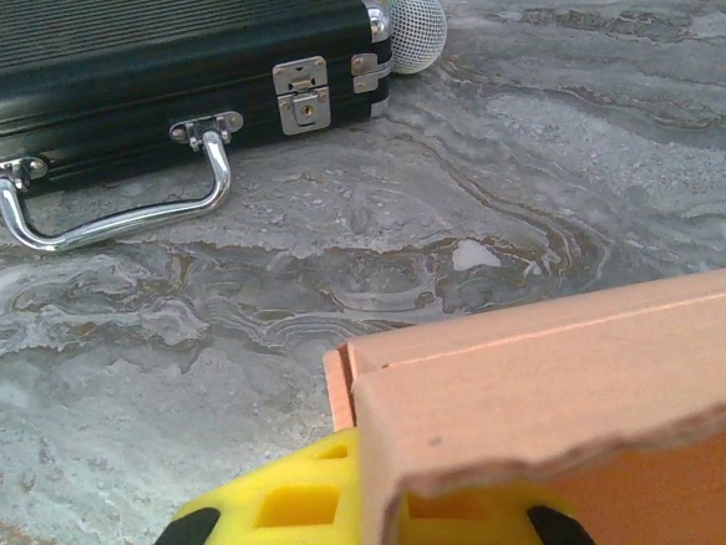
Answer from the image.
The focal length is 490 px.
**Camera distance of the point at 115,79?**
Roughly 0.216 m from the viewpoint.

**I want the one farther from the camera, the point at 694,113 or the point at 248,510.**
Probably the point at 694,113.

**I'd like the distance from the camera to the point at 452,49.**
The point at 452,49 sits about 0.335 m away.

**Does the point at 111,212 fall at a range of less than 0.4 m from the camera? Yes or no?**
yes

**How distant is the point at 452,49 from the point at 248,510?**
approx 0.338 m

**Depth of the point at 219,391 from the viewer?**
Estimated at 0.190 m.

